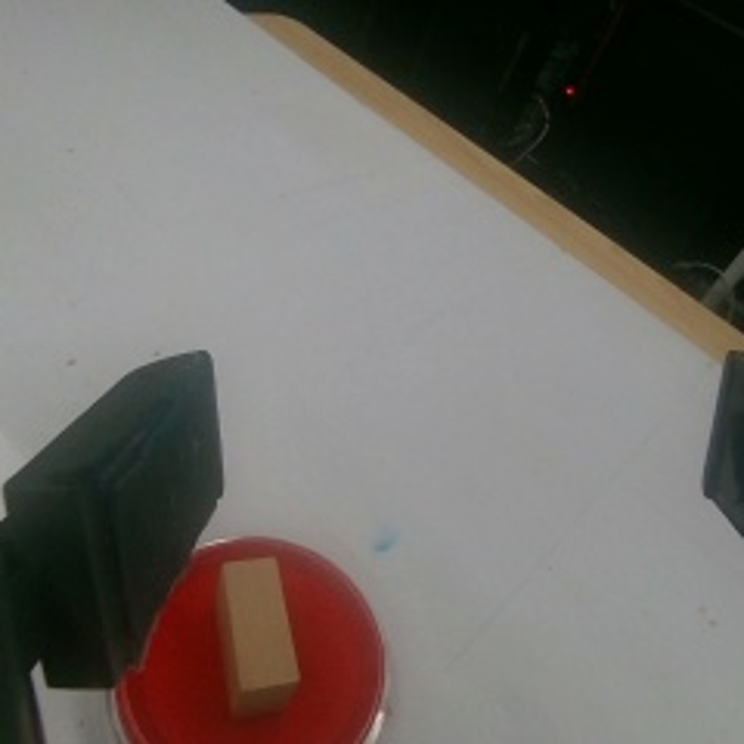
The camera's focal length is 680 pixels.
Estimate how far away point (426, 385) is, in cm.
31.8
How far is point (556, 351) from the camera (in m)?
0.372
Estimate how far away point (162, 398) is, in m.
0.081
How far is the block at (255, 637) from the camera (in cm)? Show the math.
Real size ≈ 1.6 cm
Edges: (225, 640), (289, 634)
Size in the image = √((289 - 225)² + (640 - 634)²) = 64 px
Distance = focal length · real size / size in the image = 680 · 1.6 / 64 = 17.0 cm
